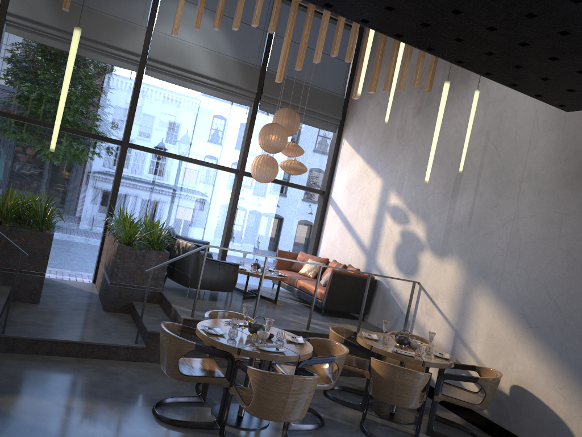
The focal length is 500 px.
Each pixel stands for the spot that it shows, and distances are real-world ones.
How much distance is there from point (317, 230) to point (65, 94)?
645cm

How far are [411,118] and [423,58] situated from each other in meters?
1.04

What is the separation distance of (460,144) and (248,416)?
4.53 meters

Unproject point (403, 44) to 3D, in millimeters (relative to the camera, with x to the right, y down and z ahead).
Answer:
(1325, -2057, 5951)

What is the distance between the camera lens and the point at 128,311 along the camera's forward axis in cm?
679

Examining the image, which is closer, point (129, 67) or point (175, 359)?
point (175, 359)

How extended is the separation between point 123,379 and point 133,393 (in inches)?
13.8

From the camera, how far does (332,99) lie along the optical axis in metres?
9.84

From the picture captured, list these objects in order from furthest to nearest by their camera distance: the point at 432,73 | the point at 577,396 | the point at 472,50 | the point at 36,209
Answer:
the point at 432,73
the point at 36,209
the point at 577,396
the point at 472,50

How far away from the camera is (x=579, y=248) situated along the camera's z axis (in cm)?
508

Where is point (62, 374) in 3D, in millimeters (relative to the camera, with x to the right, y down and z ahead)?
(-2159, 1471, 4769)

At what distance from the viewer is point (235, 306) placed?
7004mm

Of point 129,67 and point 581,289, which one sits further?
point 129,67

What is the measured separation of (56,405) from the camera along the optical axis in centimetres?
410

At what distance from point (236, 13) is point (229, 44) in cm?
287

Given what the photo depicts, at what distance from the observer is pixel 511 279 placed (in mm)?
5733

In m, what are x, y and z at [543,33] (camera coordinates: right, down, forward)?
(0.47, -0.34, 0.93)

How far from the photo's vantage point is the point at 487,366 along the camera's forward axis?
5.80 m

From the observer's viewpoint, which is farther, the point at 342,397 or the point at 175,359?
the point at 342,397

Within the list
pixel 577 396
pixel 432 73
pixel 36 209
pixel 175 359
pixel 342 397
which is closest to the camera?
pixel 175 359

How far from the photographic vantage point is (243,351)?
13.6ft

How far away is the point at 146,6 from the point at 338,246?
525cm

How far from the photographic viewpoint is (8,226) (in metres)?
6.17
